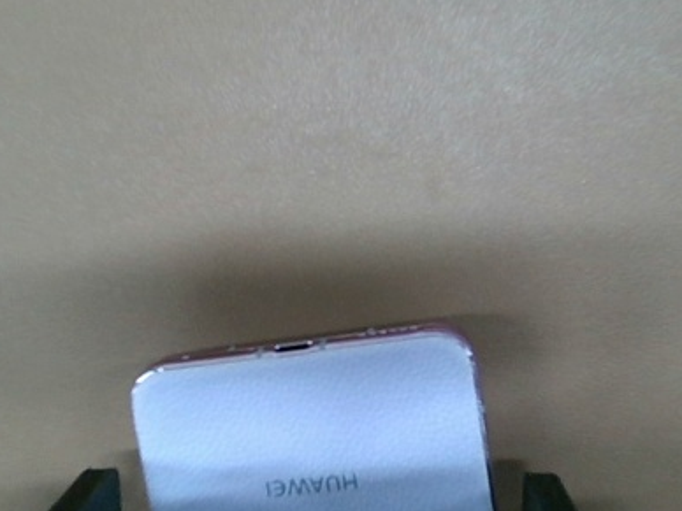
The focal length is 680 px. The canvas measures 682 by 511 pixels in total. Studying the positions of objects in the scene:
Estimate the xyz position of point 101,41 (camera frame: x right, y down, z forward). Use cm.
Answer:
(-5.3, -4.7, 15.0)

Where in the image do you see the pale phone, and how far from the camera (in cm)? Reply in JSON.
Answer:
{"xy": [320, 487], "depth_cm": 13.9}

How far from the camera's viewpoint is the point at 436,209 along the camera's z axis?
0.149m

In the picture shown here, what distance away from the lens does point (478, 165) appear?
0.482ft

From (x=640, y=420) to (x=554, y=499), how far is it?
32 mm

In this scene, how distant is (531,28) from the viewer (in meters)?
0.143

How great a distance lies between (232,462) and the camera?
0.456 feet

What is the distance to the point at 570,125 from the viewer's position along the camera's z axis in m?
0.145

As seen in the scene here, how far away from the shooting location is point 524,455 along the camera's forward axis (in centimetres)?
15.4

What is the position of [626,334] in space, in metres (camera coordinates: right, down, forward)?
(0.063, 0.017, 0.149)

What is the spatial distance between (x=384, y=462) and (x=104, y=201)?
0.083 metres

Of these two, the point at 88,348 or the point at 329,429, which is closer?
the point at 329,429

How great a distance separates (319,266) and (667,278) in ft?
0.251

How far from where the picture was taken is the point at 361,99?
0.483 ft

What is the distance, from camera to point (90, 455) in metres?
0.161

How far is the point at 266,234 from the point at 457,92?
5.2 centimetres
